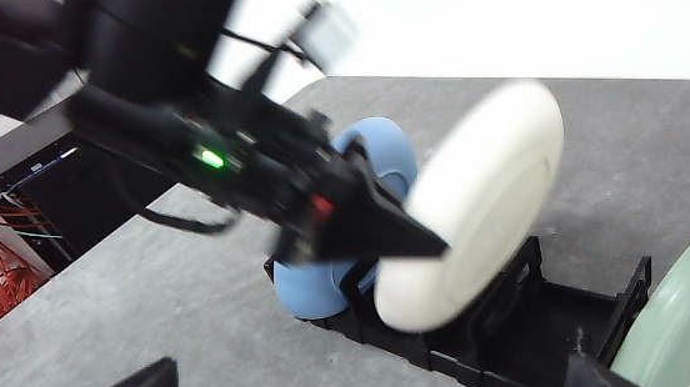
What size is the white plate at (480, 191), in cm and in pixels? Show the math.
True span ~ 17.4 cm
Edges: (387, 322), (552, 96)
Apparent span = sqrt((552 - 387)**2 + (322 - 96)**2) = 280 px
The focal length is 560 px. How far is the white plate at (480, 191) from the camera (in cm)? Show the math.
Distance from the camera = focal length * true span / apparent span = 560 * 17.4 / 280 = 34.8 cm
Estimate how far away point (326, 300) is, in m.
0.494
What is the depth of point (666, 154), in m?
0.595
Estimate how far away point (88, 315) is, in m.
0.749
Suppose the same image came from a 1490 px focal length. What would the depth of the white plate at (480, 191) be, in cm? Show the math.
Distance from the camera = focal length * true span / apparent span = 1490 * 17.4 / 280 = 92.6 cm
